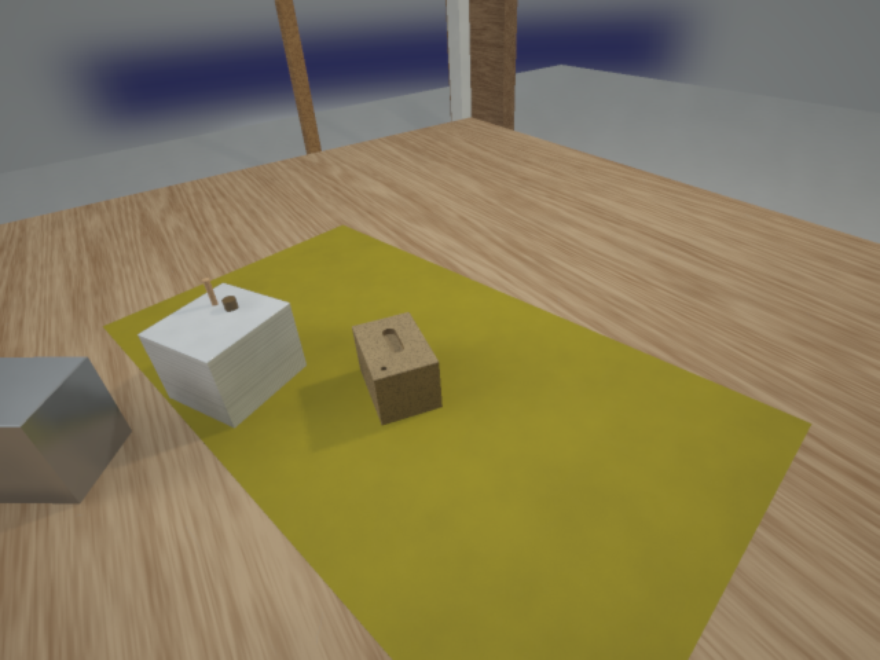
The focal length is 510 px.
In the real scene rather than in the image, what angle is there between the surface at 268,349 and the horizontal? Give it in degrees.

90

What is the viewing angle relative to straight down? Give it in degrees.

54

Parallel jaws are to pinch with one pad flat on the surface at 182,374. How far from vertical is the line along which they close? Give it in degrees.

90

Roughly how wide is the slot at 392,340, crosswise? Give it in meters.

0.01

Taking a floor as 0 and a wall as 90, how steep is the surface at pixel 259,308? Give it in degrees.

0

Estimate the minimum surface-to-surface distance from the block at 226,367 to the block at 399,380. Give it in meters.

0.05

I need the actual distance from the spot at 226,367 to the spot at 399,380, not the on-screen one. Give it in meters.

0.12

